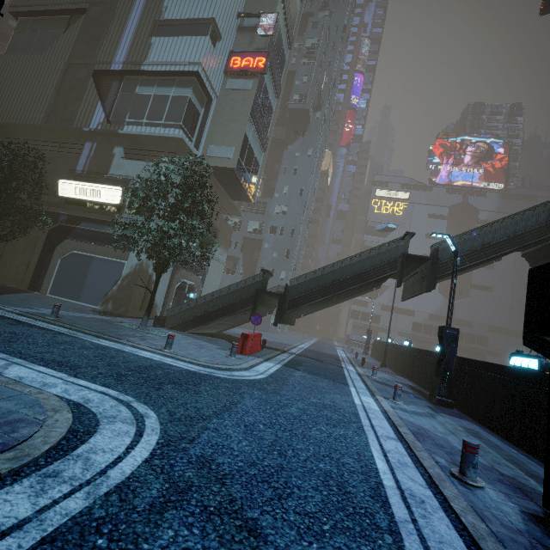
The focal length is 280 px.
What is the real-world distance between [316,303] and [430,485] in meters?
11.0

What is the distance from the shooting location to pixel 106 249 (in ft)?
58.5

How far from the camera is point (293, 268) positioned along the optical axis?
1481 inches

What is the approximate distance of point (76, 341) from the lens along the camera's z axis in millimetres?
7848

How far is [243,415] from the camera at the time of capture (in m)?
5.10

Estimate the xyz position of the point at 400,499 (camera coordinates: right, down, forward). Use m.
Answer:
(1.59, 2.83, 3.47)

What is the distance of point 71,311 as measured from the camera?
13.3 m

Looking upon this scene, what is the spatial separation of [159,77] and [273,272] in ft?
76.3

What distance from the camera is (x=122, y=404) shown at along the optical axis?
14.5 feet

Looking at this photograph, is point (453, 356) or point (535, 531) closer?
point (535, 531)

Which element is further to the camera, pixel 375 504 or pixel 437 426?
pixel 437 426

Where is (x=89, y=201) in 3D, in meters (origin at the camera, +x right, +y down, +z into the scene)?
(-12.07, -4.79, 17.92)

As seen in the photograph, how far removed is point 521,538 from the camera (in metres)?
3.22

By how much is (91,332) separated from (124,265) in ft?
29.1

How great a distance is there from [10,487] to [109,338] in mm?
7608

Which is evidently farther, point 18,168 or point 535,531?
point 18,168

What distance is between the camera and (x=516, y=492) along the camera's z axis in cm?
442

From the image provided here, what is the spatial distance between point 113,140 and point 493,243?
24144 mm

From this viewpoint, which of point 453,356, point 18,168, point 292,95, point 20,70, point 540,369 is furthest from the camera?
point 292,95

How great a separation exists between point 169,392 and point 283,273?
3116 centimetres

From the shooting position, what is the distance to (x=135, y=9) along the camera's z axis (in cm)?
2164

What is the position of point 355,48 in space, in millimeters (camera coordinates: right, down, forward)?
(22882, -64485, 78312)

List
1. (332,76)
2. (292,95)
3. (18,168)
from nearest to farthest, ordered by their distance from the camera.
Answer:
(18,168)
(292,95)
(332,76)
